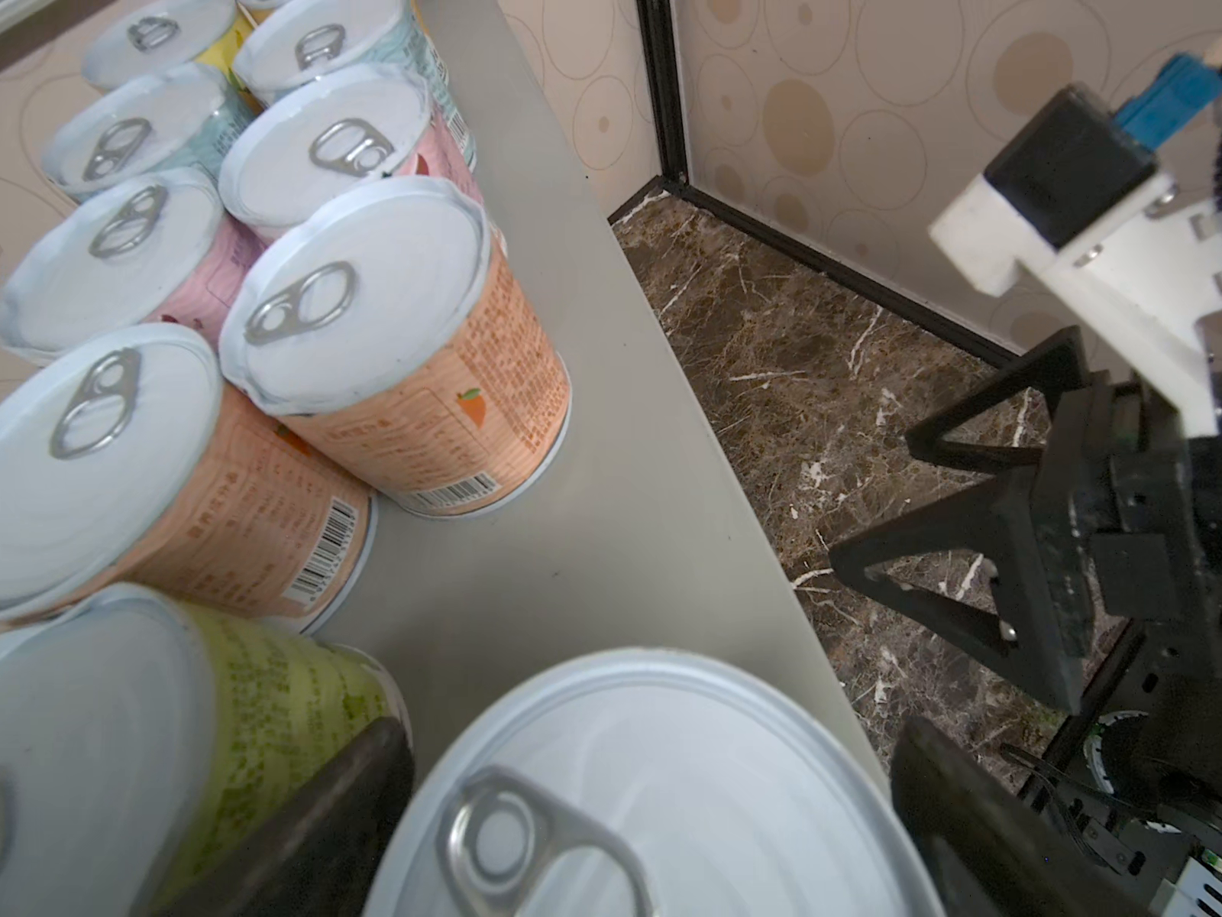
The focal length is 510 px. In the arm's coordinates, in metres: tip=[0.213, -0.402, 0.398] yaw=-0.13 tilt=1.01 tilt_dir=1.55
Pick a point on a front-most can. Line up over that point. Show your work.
Front-most can: at (637, 793)
Spot straight below the gripper: (644, 755)
Error right in the image ~ 0.003 m
Error up in the image ~ -0.005 m
Image right, in the arm's axes = (cos(yaw), sin(yaw)) = (cos(-0.13), sin(-0.13)) = (0.992, -0.130)
Image up, in the arm's axes = (-sin(yaw), cos(yaw)) = (0.130, 0.992)
Move = error right * image right + error up * image up = 0.003 * (0.992, -0.130) + (-0.005) * (0.130, 0.992) = (0.002, -0.005) m
Goal = tip + move = (0.213, -0.402) + (0.002, -0.005) = (0.215, -0.407) m
Distance to move = sqrt(0.002**2 + (-0.005)**2) = 0.005 m
Lined up already (within 0.02 m)? 0.005 < 0.02, so yes
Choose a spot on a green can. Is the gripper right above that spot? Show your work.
Green can: at (263, 715)
Spot straight below the gripper: (644, 755)
Error right in the image ~ -0.076 m
Error up in the image ~ 0.007 m
Image right, in the arm's axes = (cos(yaw), sin(yaw)) = (cos(-0.13), sin(-0.13)) = (0.992, -0.130)
Image up, in the arm's axes = (-sin(yaw), cos(yaw)) = (0.130, 0.992)
Move = error right * image right + error up * image up = -0.076 * (0.992, -0.130) + 0.007 * (0.130, 0.992) = (-0.074, 0.017) m
Goal = tip + move = (0.213, -0.402) + (-0.074, 0.017) = (0.139, -0.385) m
Distance to move = sqrt((-0.074)**2 + 0.017**2) = 0.076 m
Lined up (within 0.02 m)? 0.076 >= 0.02, so no
